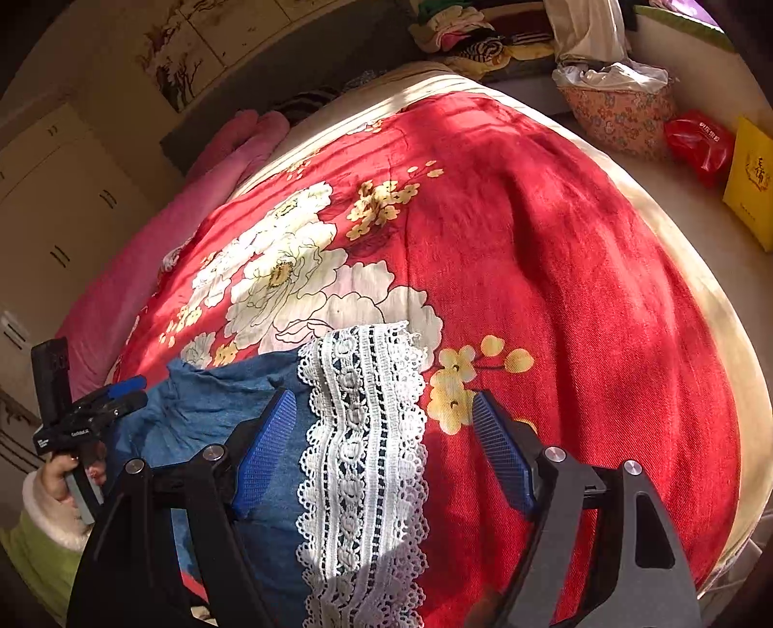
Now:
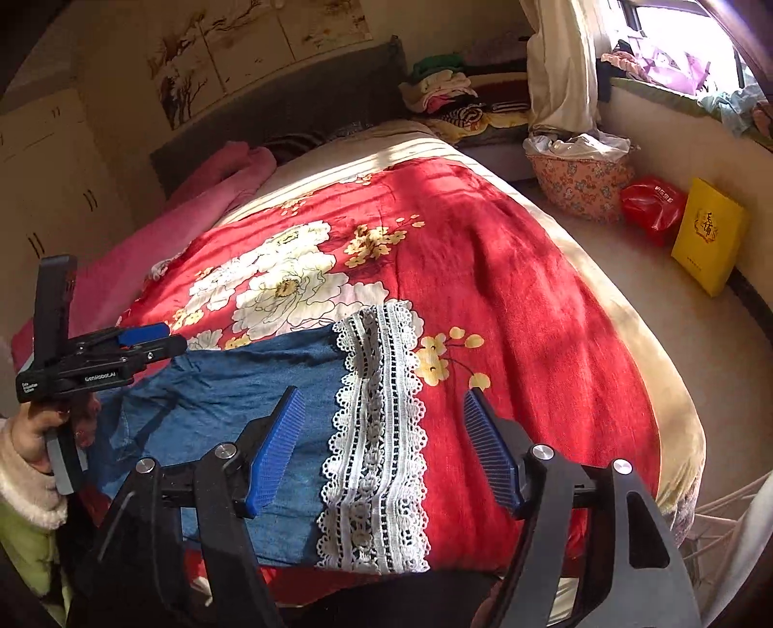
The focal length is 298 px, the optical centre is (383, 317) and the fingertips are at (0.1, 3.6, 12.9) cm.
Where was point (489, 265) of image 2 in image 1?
[535, 228]
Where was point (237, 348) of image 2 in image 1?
[218, 365]
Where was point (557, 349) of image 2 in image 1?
[638, 379]
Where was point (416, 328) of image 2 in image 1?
[430, 339]
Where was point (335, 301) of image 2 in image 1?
[328, 292]
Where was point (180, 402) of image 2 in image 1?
[170, 429]
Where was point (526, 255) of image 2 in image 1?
[586, 212]
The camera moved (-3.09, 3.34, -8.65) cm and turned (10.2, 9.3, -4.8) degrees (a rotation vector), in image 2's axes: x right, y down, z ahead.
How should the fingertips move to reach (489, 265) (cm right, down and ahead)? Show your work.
Same point in image 1: (535, 228)
Lens distortion: too large to triangulate
Depth ≈ 28.1 cm
Right of the camera ≈ 10.6 cm
Down from the camera ≈ -5.2 cm
Offset = (right, down, depth) - fingertips = (10.6, -5.2, 28.1) - (0.1, 3.6, 12.9) = (10.5, -8.8, 15.2) cm
Would the fingertips close on that exact spot? no
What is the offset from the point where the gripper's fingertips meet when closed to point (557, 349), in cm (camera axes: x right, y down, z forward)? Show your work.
Same point in image 1: (638, 379)
Lens distortion: too large to triangulate
Depth ≈ 19.7 cm
Right of the camera ≈ 13.2 cm
Down from the camera ≈ 2.4 cm
Offset = (right, down, depth) - fingertips = (13.2, 2.4, 19.7) - (0.1, 3.6, 12.9) = (13.1, -1.2, 6.8) cm
Would the fingertips close on that exact spot? no
